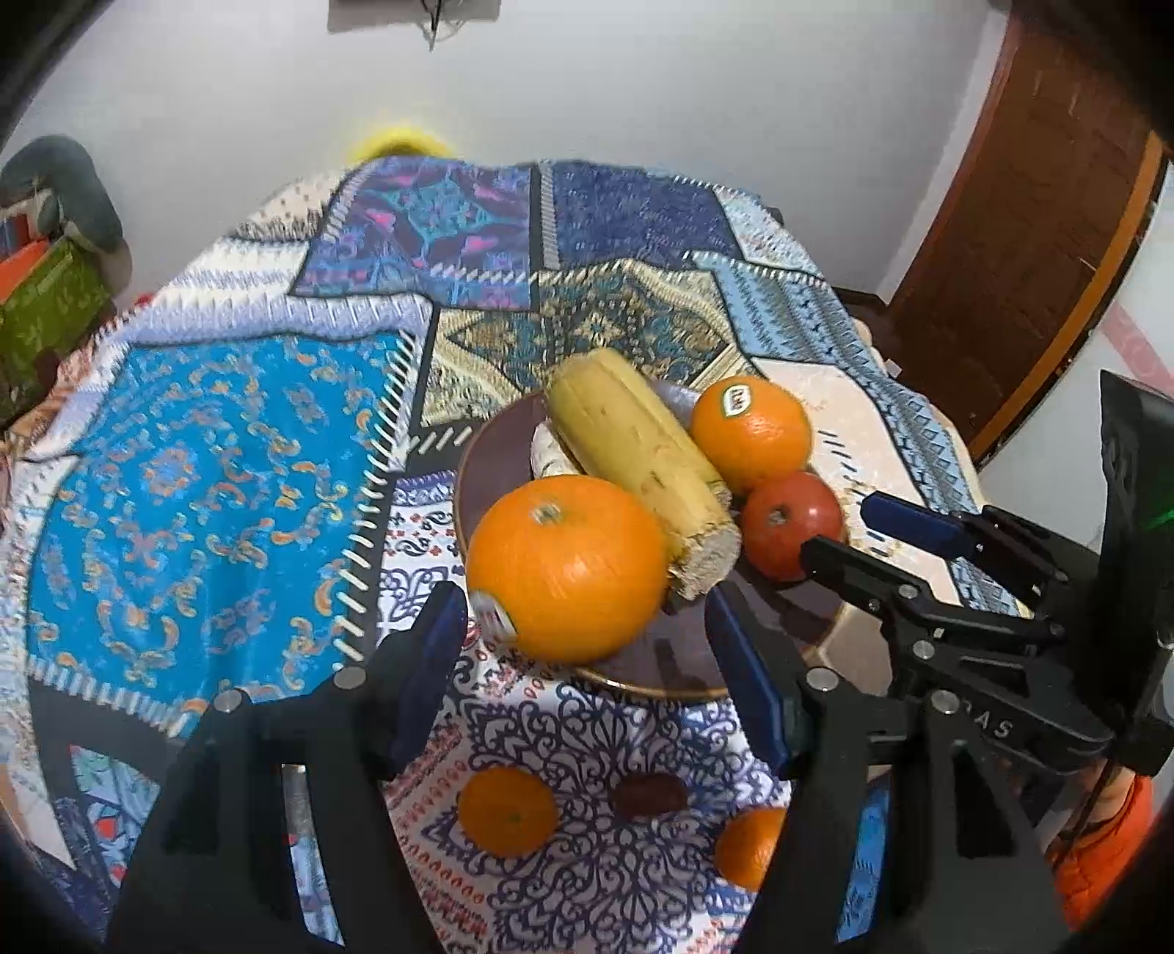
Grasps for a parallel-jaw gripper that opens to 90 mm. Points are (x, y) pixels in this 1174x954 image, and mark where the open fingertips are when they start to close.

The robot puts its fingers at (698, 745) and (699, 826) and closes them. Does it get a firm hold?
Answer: No

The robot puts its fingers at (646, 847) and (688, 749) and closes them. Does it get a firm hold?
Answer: Yes

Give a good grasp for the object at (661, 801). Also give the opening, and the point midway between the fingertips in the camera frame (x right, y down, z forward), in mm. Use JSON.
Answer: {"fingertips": [[645, 743], [647, 839]], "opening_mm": 40, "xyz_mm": [22, 120, 138]}

